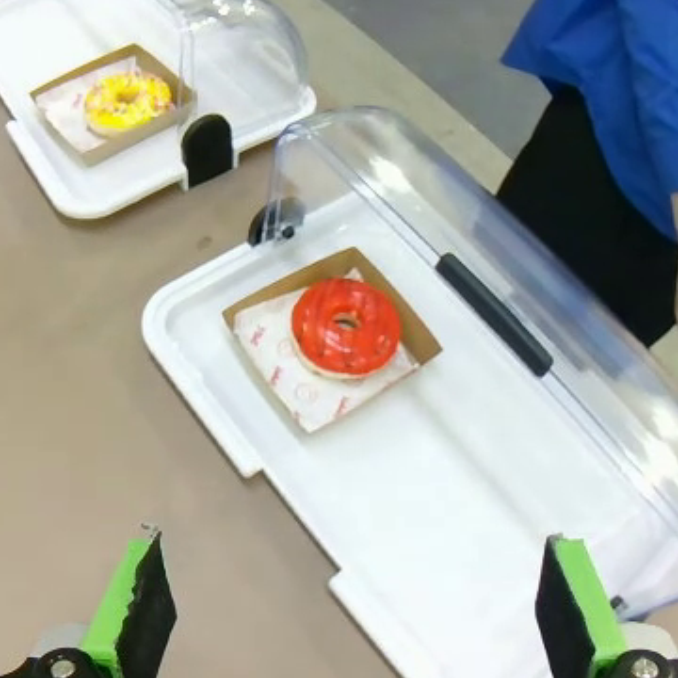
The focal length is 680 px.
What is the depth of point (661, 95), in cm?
51.0
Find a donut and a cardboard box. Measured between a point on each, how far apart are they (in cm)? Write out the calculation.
Donut: pixel (345, 321), depth: about 57.0 cm
Cardboard box: pixel (311, 415), depth: about 55.1 cm
Gap in the image plane: about 8.2 cm
Depth gap = 57.0 - 55.1 = 1.9 cm
Straight-line distance = sqrt(gap in the image plane^2 + depth gap^2) = sqrt(8.2^2 + 1.9^2) = 8.4 cm
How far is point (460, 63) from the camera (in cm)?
226.9
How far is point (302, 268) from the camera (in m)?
0.59
